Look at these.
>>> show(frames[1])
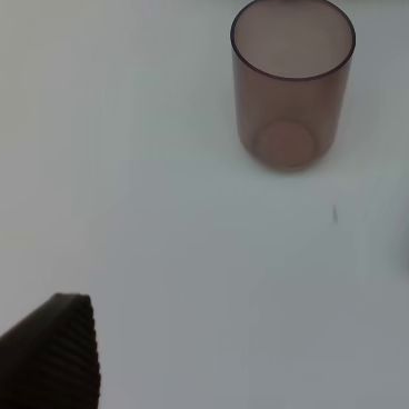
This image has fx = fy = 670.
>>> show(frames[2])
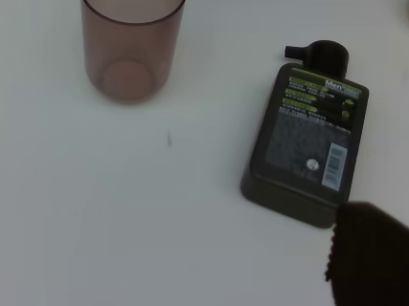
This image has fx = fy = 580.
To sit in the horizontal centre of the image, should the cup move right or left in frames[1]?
left
